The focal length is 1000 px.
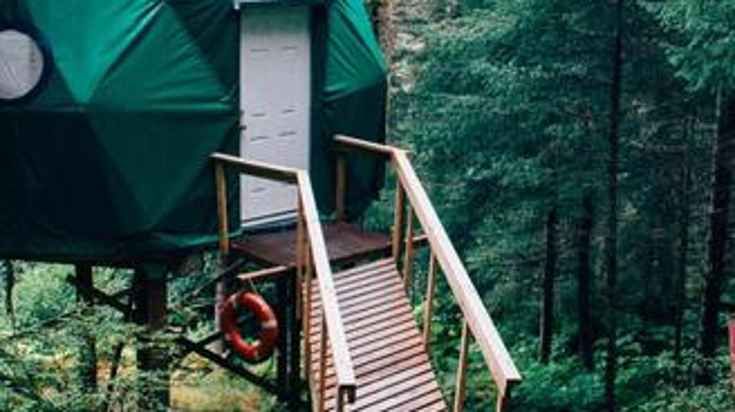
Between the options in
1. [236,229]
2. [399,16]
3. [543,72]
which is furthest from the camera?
[399,16]

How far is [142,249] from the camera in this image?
992cm

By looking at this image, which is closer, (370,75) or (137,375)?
(137,375)

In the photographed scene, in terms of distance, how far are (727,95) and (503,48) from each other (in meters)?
4.74

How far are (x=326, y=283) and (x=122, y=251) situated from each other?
9.77 ft

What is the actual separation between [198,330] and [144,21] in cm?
1094

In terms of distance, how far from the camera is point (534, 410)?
13.1 metres

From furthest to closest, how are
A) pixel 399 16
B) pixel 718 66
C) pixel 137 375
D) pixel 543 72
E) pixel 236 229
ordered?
pixel 399 16 → pixel 543 72 → pixel 236 229 → pixel 718 66 → pixel 137 375

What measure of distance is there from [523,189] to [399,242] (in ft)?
18.6

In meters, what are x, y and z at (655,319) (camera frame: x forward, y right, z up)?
(17.60, 5.15, -2.03)

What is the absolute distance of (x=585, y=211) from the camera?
14.8 m

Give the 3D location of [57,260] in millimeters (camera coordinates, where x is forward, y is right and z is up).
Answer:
(9890, -2981, -524)

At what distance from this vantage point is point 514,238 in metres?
17.5

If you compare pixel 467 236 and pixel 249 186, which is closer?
pixel 249 186

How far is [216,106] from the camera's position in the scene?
10027 millimetres

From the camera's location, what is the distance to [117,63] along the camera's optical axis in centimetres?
940

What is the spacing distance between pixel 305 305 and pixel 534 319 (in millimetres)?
10975

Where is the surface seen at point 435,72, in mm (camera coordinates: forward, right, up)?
(17326, 1198, 2331)

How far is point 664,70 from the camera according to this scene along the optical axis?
14.5 m

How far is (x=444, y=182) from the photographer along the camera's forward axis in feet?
57.9

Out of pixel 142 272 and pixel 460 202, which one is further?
pixel 460 202

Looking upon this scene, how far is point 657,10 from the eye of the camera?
11.4 m

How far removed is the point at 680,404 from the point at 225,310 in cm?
509
